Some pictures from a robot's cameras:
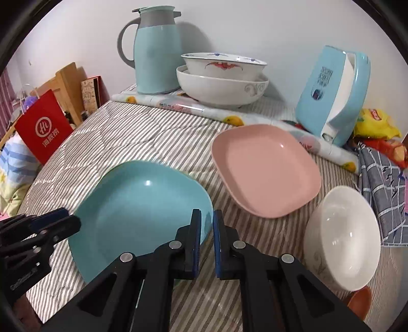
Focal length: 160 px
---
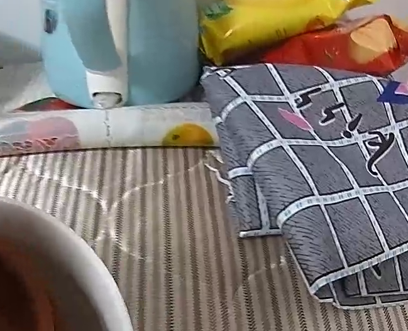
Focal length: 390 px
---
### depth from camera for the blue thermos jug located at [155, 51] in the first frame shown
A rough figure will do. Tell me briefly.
Roughly 263 mm from the viewpoint.

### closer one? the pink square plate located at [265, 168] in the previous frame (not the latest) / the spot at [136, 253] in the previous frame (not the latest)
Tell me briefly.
Should be the spot at [136, 253] in the previous frame (not the latest).

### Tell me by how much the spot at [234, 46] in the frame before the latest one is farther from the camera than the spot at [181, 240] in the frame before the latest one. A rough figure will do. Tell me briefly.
by 220 mm

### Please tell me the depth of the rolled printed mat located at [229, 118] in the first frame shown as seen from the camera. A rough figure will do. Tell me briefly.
I'd say 261 mm.

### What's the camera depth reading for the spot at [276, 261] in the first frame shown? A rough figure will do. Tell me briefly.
Maybe 67 mm.

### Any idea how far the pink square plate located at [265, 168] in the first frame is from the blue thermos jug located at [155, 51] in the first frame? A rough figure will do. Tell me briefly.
I get 341 mm.

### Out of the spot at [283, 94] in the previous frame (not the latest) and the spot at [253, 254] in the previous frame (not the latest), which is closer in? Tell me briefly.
The spot at [253, 254] in the previous frame (not the latest), it seems.

